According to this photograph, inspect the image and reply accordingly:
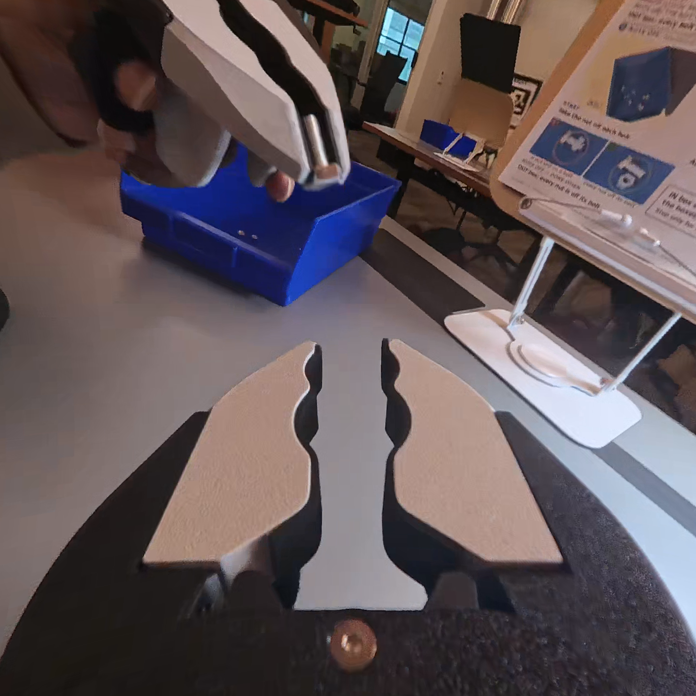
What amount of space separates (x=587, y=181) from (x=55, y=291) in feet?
1.608

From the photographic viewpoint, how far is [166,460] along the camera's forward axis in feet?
0.264

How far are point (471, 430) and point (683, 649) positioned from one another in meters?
0.047

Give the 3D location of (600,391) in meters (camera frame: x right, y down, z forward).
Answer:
(0.295, 0.053, 0.446)

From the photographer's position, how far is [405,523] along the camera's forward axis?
0.068 meters

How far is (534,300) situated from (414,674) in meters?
3.284

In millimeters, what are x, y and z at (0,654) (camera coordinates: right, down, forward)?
(-139, 123, 150)

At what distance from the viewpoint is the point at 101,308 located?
0.332 metres

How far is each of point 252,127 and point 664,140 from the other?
39.3 cm

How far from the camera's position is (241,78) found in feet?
0.414

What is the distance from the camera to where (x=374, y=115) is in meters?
4.011

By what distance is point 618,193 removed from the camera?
0.366 metres

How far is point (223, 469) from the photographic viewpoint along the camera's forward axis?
3.08 inches

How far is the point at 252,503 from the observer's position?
71 mm

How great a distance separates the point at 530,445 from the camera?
0.273ft

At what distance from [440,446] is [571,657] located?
4.2 cm

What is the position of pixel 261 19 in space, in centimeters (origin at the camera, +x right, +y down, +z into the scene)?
(-3.2, -12.4, 15.8)

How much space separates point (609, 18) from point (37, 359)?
57.4 cm
